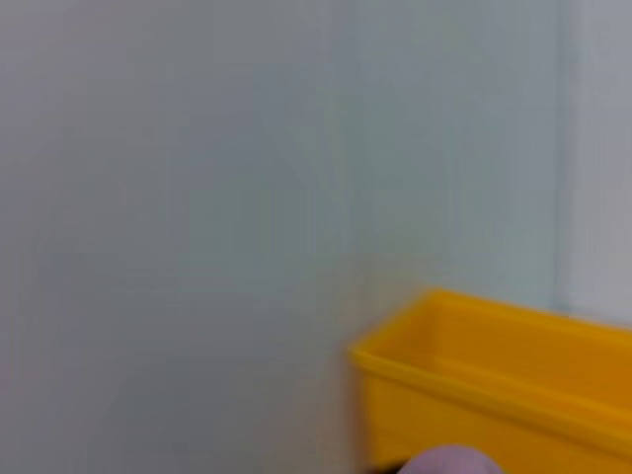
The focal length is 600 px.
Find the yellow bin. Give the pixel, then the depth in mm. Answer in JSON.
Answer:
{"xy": [494, 396], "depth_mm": 351}

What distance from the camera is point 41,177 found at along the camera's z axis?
25.4cm

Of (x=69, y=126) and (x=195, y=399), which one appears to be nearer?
(x=69, y=126)

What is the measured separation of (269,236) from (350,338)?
0.415 feet

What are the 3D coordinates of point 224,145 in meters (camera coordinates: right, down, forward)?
(-0.046, -0.051, 0.328)

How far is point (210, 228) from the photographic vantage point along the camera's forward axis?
1.079 feet

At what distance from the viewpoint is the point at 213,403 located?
0.350m

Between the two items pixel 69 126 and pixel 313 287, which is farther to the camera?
pixel 313 287

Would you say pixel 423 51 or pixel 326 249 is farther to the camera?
pixel 423 51

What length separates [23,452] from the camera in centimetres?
26.6

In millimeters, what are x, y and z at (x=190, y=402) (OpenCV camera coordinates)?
(-66, 91, 336)

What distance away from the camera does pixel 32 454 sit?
0.269 metres

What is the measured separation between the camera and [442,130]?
0.518m

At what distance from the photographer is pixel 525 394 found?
0.474m

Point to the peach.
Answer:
(449,462)

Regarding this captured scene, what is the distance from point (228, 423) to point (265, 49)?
0.219 metres

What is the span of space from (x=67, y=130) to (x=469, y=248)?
0.428 m

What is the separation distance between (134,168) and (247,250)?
9.0cm

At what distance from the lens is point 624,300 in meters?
0.716
